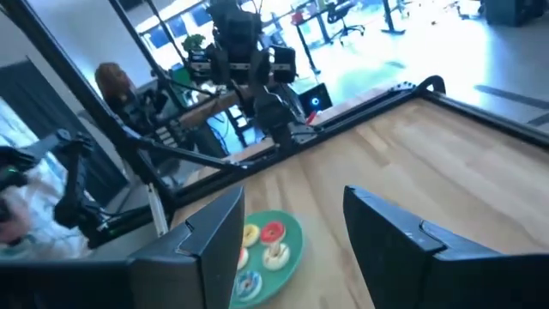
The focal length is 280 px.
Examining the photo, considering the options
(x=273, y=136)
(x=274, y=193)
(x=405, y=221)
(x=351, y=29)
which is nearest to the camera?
(x=405, y=221)

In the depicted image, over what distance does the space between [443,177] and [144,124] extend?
1841mm

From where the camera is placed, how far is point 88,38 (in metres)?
3.239

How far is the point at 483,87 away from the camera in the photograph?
89.58 inches

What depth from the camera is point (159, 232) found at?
690mm

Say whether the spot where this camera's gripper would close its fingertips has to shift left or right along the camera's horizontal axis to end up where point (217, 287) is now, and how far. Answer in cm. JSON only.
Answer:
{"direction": "left", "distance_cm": 2.5}

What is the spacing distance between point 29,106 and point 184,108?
1932 mm

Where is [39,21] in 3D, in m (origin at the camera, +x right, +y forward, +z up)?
(-0.461, 0.547, 0.266)

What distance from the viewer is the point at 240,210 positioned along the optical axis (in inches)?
3.71

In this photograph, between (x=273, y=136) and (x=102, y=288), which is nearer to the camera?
(x=102, y=288)

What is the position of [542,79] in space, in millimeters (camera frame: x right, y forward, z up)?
(1997, 2050, 563)

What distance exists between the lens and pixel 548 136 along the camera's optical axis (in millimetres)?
432

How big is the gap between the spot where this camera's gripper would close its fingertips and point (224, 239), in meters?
0.042

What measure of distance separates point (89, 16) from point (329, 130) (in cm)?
364.5

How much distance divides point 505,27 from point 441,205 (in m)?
3.725

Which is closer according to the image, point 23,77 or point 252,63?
point 252,63

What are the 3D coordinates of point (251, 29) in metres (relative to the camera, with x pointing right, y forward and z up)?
(-0.034, 0.444, 0.201)

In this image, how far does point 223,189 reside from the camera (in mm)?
776

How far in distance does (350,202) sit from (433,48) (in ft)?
13.069

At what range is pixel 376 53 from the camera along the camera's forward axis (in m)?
4.046

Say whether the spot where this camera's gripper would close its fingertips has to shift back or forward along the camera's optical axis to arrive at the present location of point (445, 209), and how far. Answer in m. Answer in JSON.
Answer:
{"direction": "forward", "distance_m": 0.311}

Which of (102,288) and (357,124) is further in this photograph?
(357,124)

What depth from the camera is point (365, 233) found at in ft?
0.286

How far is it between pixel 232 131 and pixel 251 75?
1.741m

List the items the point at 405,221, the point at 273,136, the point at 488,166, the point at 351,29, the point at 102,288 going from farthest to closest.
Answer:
the point at 351,29, the point at 273,136, the point at 488,166, the point at 405,221, the point at 102,288

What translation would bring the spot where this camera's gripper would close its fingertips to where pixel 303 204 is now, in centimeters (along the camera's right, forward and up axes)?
(5.1, 46.1, -8.2)

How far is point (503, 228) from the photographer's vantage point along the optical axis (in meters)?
0.364
